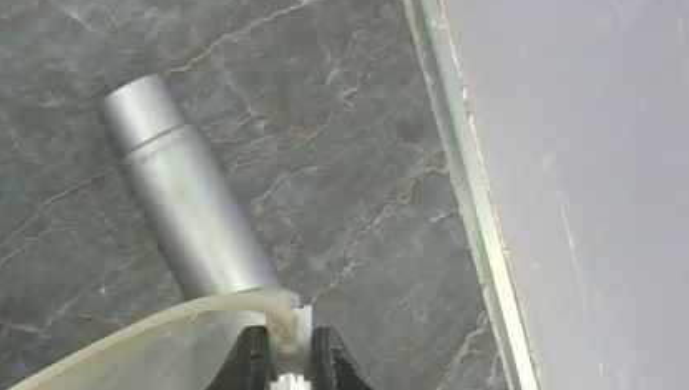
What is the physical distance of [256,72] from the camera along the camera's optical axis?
0.924 ft

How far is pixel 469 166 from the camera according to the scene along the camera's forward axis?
32.3cm

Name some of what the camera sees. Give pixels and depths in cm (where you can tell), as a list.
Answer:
- whitish zipper (98, 357)
- silver cylinder (190, 191): 24.2 cm

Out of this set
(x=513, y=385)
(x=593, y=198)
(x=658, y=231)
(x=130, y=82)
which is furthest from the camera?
(x=513, y=385)

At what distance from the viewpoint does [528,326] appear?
13.24 inches

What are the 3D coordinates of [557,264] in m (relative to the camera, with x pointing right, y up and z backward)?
(0.096, -0.032, -0.332)

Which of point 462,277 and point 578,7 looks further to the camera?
point 462,277

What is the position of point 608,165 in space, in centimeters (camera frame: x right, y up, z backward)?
(10.5, 1.1, -29.6)

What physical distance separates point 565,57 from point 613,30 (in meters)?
0.025

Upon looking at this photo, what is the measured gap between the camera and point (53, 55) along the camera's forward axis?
0.819 feet

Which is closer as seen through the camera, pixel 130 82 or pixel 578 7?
pixel 130 82

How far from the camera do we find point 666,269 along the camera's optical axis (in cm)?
28.6

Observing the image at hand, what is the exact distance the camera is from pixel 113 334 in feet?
0.804

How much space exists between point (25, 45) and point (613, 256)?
0.243 meters

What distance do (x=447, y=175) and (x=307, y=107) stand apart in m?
0.070

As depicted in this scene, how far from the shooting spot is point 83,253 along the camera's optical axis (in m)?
0.249

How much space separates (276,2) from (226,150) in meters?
0.062

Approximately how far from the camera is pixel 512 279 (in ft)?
1.095
